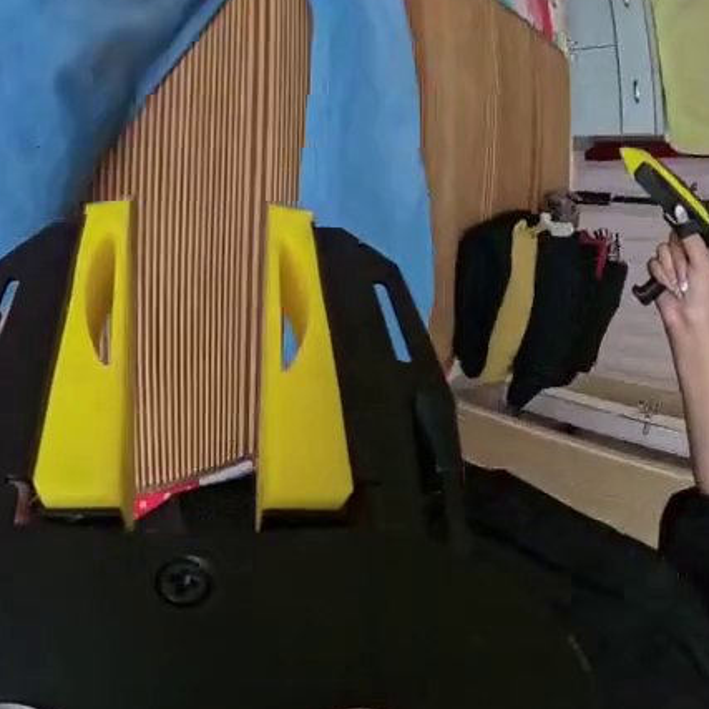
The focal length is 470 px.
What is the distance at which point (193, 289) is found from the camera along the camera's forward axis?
1.549ft

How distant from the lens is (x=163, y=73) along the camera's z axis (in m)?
0.36

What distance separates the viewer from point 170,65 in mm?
368

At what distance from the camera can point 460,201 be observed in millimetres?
929

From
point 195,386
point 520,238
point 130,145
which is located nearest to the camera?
point 130,145

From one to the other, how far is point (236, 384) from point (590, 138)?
8.753 feet

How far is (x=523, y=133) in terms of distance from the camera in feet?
3.76

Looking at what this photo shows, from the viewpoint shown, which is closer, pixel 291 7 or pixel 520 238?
pixel 291 7

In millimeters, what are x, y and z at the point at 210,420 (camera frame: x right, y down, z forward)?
(-167, 84, 548)

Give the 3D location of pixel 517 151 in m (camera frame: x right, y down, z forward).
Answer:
(0.447, -0.485, 1.126)

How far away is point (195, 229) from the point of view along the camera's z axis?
451 mm

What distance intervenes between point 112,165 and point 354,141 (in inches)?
13.18

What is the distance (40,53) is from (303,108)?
1.093 ft

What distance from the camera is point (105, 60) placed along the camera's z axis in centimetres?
30.8

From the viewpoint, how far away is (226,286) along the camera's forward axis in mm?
506

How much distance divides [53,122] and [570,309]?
0.99 meters

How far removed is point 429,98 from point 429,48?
0.10m

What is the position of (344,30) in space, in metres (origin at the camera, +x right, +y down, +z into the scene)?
(0.010, -0.415, 0.518)

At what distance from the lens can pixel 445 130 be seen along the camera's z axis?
83.1cm

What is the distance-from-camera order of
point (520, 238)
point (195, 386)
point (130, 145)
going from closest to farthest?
point (130, 145) → point (195, 386) → point (520, 238)

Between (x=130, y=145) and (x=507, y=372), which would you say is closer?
(x=130, y=145)

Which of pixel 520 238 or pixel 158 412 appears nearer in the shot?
pixel 158 412

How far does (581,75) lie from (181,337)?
2.70m
